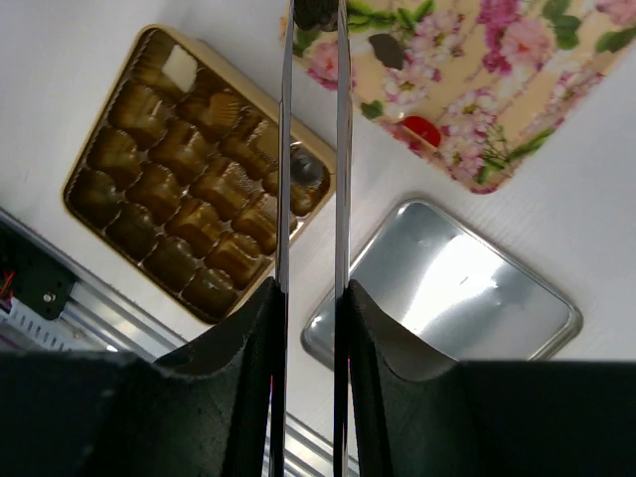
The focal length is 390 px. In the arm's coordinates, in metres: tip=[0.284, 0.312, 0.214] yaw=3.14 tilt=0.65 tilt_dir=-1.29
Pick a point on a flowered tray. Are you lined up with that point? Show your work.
Flowered tray: at (495, 72)
Where the gripper would land if lowered vertically: (363, 204)
Error right in the picture ~ 0.093 m
Error up in the picture ~ 0.103 m
Picture right, in the arm's axes = (cos(yaw), sin(yaw)) = (cos(3.14), sin(3.14)) = (-1.000, 0.002)
Picture up, in the arm's axes = (-sin(yaw), cos(yaw)) = (-0.002, -1.000)
Move = error right * picture right + error up * picture up = 0.093 * (-1.000, 0.002) + 0.103 * (-0.002, -1.000) = (-0.093, -0.103) m
New position = tip + move = (0.284, 0.312) + (-0.093, -0.103) = (0.191, 0.209) m
Distance to move = sqrt((-0.093)**2 + (-0.103)**2) = 0.139 m
Lined up (within 0.02 m)? 0.139 >= 0.02, so no
